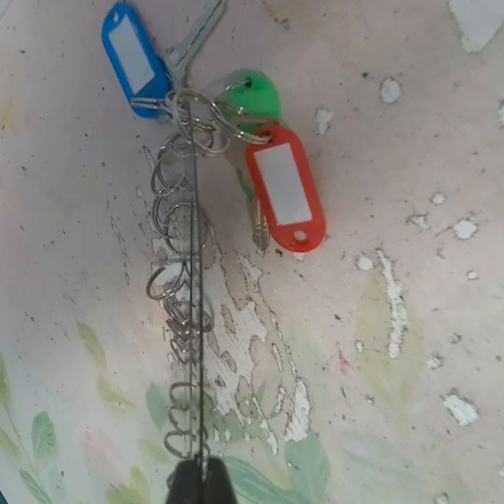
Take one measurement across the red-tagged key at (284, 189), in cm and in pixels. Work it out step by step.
Actual size ≈ 2.1 cm
Endpoints: (259, 198), (313, 181)
Size in the image = sqrt((313 - 259)^2 + (198 - 181)^2) = 57 px
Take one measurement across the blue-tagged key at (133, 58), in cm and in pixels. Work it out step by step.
Actual size ≈ 4.4 cm
Endpoints: (109, 11), (158, 105)
Size in the image = sqrt((158 - 109)^2 + (105 - 11)^2) = 106 px
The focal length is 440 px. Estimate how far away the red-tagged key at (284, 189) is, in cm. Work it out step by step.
Distance from the camera = focal length * actual size / size in the image = 440 * 2.1 / 57 = 16.2 cm
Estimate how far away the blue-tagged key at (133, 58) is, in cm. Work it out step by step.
Distance from the camera = focal length * actual size / size in the image = 440 * 4.4 / 106 = 18.3 cm
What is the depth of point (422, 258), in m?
0.153
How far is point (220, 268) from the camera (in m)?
0.202
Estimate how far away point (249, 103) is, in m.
0.171
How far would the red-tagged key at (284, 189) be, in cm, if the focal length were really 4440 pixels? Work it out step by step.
Distance from the camera = focal length * actual size / size in the image = 4440 * 2.1 / 57 = 163.6 cm
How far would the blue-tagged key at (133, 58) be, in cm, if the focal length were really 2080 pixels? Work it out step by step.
Distance from the camera = focal length * actual size / size in the image = 2080 * 4.4 / 106 = 86.3 cm
